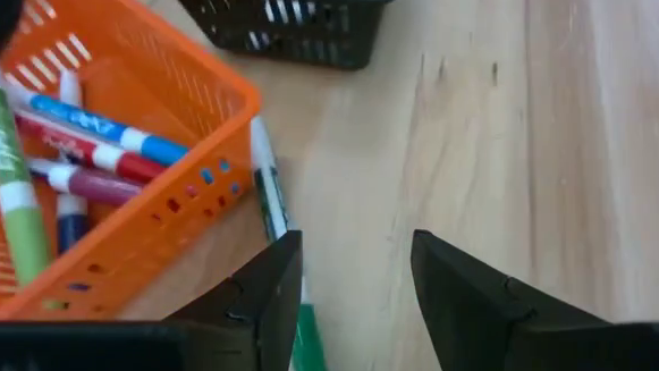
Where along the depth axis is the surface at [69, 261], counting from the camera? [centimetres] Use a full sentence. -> The depth at the surface at [69, 261] is 9.9cm.
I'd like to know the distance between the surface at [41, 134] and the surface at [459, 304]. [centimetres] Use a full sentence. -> The surface at [459, 304] lies at a distance from the surface at [41, 134] of about 17.8cm.
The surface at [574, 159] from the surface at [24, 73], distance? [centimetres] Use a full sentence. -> distance from the surface at [574, 159] to the surface at [24, 73] is roughly 26.2cm
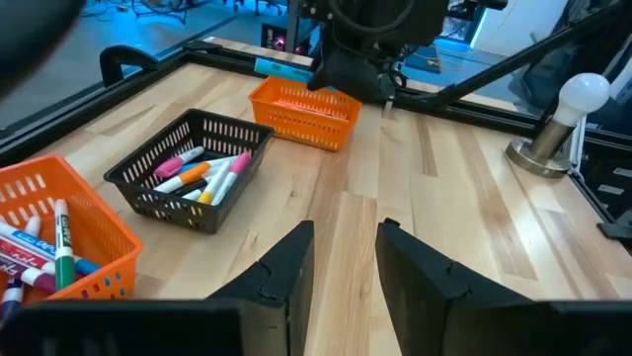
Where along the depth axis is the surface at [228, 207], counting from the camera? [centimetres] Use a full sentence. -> The depth at the surface at [228, 207] is 32.1cm.
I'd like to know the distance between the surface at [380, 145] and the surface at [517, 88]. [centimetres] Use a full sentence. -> The surface at [517, 88] lies at a distance from the surface at [380, 145] of about 220.7cm.
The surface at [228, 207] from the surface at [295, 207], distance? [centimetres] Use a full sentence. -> distance from the surface at [228, 207] to the surface at [295, 207] is roughly 7.8cm
